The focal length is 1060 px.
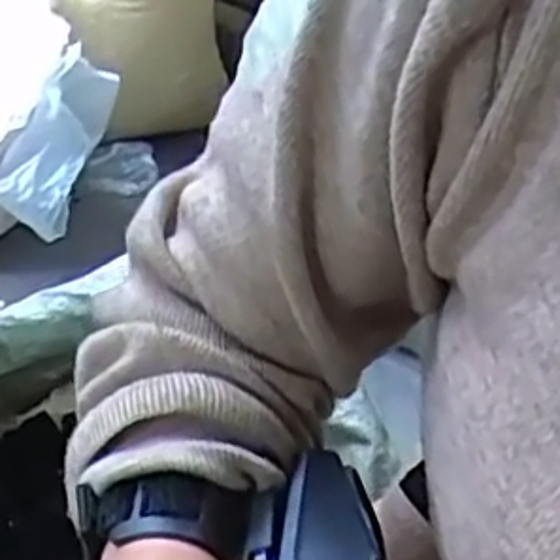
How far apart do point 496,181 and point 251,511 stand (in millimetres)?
135

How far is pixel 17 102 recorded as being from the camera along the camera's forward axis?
77.97 inches

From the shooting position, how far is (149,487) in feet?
1.06

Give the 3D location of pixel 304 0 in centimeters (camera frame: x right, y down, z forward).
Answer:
(2.9, -35.5, 138.5)

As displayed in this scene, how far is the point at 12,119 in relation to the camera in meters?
1.98

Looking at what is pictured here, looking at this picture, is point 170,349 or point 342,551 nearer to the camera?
point 342,551

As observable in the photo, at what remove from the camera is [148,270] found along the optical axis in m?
0.38

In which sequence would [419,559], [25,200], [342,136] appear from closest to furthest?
[342,136] < [419,559] < [25,200]

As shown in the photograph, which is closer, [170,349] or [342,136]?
[342,136]

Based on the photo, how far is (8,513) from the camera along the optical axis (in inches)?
34.29

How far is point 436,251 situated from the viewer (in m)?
0.29

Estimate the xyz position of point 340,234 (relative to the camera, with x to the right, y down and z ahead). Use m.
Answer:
(0.018, -0.013, 0.323)

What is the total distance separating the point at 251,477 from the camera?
34.2cm

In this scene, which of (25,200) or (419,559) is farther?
(25,200)

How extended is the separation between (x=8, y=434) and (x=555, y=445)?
2.593 ft

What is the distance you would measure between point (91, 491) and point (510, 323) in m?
0.14

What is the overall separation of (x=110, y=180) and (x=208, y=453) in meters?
1.47

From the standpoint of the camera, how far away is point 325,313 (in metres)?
0.34

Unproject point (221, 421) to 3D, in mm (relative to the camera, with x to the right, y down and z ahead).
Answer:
(-19, 46, 344)

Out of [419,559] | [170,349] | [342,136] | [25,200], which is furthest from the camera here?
[25,200]

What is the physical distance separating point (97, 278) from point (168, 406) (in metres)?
0.49

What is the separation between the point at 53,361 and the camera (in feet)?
2.61

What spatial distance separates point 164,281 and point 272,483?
8.1 cm
